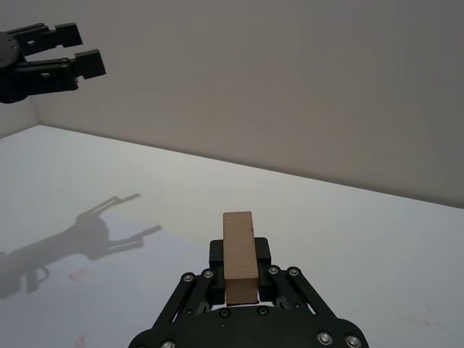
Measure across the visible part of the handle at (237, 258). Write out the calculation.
True span ≈ 1.8 cm
Edges: (222, 259), (257, 257)
Apparent span = √((257 − 222)² + (259 − 257)²) = 35 px
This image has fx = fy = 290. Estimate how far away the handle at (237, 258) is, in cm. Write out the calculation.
Depth = focal length × true span / apparent span = 290 × 1.8 / 35 = 14.9 cm
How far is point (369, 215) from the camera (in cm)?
35.7
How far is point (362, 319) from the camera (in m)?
0.252
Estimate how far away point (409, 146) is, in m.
0.365
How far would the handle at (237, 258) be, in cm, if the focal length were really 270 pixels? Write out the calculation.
Depth = focal length × true span / apparent span = 270 × 1.8 / 35 = 13.9 cm
